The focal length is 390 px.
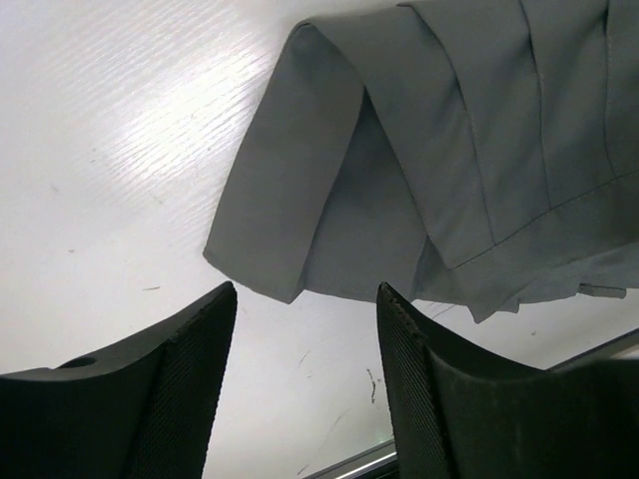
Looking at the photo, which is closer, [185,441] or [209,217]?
[185,441]

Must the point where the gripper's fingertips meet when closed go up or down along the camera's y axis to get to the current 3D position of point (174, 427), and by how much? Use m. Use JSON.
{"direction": "down", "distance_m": 0.024}

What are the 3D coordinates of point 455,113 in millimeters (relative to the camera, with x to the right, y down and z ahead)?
(73, -70, 211)

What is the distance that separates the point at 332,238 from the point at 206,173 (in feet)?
0.300

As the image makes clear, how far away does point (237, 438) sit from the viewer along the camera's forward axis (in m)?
0.352

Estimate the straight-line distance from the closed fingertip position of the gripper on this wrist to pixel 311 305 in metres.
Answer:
0.148

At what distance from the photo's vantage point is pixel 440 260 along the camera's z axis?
0.271 metres

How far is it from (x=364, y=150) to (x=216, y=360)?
0.158 m

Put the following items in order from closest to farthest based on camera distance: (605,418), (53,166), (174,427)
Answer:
(605,418) → (174,427) → (53,166)

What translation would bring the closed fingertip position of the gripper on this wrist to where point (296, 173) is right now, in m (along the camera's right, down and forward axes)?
(-0.008, -0.059, 0.088)

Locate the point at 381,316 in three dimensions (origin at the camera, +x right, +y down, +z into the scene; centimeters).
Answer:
(2.1, 2.4, 12.9)

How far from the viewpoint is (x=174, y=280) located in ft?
0.914

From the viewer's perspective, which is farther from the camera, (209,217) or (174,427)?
(209,217)

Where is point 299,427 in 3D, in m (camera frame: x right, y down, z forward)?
(-0.018, 0.165, 0.350)

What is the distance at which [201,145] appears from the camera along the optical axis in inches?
9.42

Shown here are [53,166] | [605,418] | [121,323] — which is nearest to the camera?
[605,418]

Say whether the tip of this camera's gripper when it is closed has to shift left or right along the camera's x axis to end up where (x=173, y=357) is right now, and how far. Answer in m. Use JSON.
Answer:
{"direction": "left", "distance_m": 0.026}

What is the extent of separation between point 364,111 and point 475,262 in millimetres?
123

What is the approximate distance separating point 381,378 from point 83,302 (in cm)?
24.0

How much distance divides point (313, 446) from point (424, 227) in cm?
23.9

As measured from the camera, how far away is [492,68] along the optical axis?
0.204m

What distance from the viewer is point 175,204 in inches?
10.01

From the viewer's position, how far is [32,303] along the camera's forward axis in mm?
280

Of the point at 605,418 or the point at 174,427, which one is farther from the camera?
the point at 174,427

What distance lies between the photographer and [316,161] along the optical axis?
23.2cm

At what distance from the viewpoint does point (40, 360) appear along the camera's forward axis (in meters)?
0.302

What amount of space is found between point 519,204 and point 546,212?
0.79 inches
